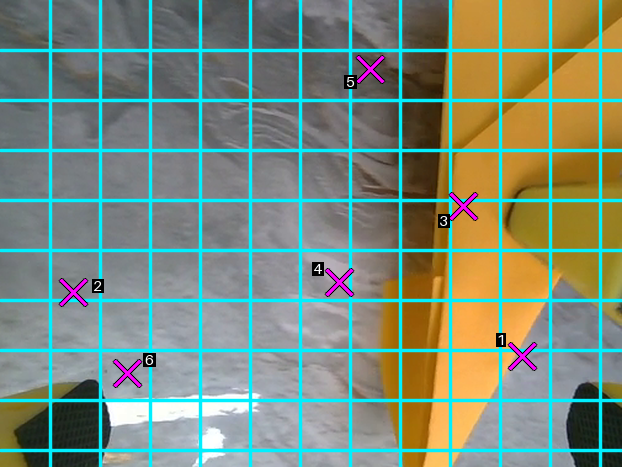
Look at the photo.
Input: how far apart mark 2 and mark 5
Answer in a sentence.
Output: Taking depth into account, mark 2 and mark 5 are 0.113 m apart.
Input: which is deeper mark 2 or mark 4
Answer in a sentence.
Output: Ranking mark 2 and mark 4 by depth, the farther comes out as mark 4.
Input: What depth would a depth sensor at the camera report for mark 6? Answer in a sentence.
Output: Judging by eye, mark 6 is 0.133 m from the camera.
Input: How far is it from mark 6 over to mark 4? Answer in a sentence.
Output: A straight line from mark 6 to mark 4 would be 0.073 m long.
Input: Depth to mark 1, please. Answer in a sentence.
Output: Relative to the camera, mark 1 sits at a depth of 0.251 m.
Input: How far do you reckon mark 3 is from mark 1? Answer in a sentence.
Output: The straight-line distance between mark 3 and mark 1 is 0.141 m.
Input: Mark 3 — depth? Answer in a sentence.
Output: In this image, the depth of mark 3 is roughly 0.149 m.
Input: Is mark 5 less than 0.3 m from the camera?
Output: Yep
